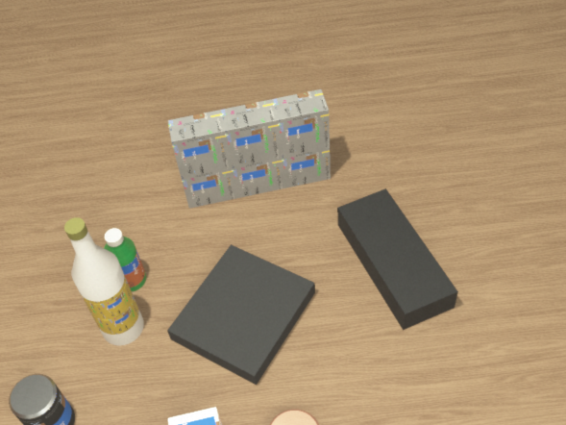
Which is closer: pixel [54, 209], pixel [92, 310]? Pixel [92, 310].
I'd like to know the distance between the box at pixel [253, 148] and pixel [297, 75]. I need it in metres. Around 0.37 meters.
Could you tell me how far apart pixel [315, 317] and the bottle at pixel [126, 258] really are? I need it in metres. Around 0.35 meters.
